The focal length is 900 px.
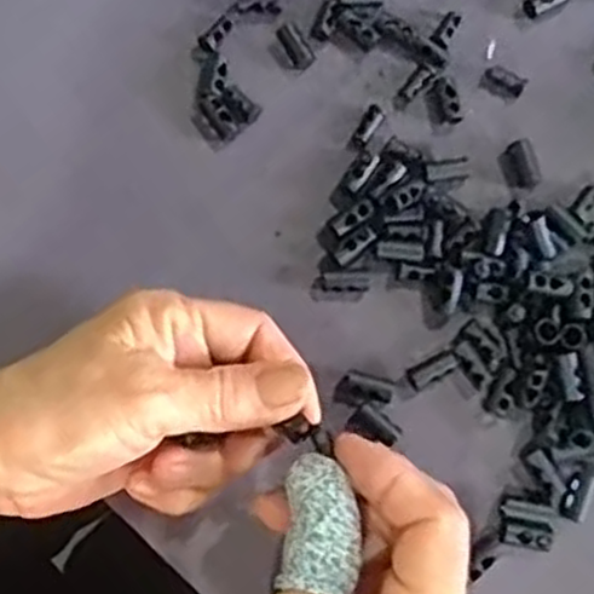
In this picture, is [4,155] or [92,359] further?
[4,155]

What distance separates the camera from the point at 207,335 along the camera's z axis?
299mm

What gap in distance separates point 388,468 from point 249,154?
0.474ft

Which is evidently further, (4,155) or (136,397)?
(4,155)

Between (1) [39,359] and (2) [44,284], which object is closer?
(1) [39,359]

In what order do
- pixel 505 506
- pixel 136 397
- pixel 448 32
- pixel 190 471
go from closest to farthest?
1. pixel 136 397
2. pixel 190 471
3. pixel 505 506
4. pixel 448 32

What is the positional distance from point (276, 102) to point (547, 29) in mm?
117

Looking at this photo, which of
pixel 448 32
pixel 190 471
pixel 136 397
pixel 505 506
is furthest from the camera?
pixel 448 32

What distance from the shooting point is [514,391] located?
0.34 metres

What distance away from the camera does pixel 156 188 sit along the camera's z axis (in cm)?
35.0

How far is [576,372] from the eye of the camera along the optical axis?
33.6cm

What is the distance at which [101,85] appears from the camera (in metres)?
0.36

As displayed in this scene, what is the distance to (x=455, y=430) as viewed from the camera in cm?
34.5

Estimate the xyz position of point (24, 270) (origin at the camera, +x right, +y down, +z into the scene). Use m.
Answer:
(-0.104, -0.010, 0.338)

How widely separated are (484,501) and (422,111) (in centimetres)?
15.4

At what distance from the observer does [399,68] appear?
0.37 meters

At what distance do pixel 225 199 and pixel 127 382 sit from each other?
0.356 feet

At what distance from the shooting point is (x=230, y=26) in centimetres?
36.3

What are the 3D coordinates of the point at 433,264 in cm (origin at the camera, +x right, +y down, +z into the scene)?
(5.2, -1.3, 35.1)

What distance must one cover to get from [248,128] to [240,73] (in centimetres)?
2.3

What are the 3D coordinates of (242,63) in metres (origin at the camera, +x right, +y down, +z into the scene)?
(-0.022, -0.094, 0.362)

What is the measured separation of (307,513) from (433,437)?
0.08 metres

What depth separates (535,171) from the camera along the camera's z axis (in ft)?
1.18
